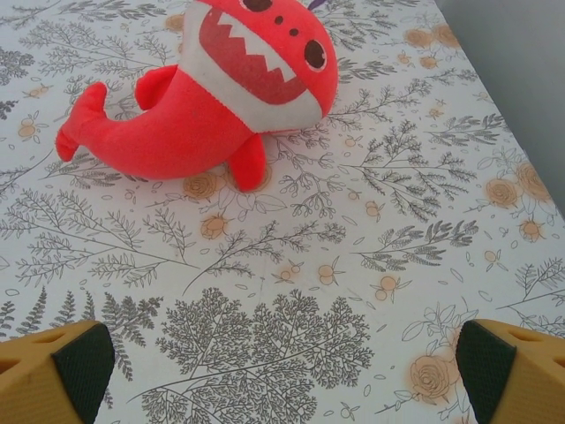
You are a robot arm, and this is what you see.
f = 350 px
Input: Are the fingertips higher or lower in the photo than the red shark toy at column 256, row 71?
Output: Lower.
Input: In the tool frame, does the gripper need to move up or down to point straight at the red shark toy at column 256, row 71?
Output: Up.
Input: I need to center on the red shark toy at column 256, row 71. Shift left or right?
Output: Left.
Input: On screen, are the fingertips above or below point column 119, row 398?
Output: Above.
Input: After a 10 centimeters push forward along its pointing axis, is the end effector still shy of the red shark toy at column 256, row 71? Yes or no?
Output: Yes.
